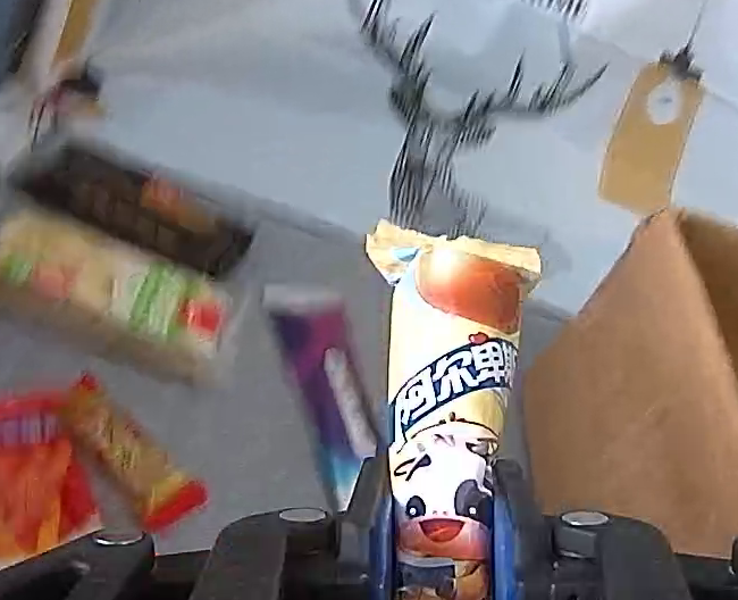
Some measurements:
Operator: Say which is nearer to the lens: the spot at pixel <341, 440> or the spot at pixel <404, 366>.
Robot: The spot at pixel <404, 366>.
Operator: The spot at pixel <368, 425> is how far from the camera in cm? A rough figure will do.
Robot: 37 cm.
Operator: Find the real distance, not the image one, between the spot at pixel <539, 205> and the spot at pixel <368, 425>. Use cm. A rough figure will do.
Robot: 26 cm.
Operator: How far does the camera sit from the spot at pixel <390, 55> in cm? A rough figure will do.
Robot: 53 cm.
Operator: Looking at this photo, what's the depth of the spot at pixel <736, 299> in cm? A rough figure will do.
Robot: 40 cm.
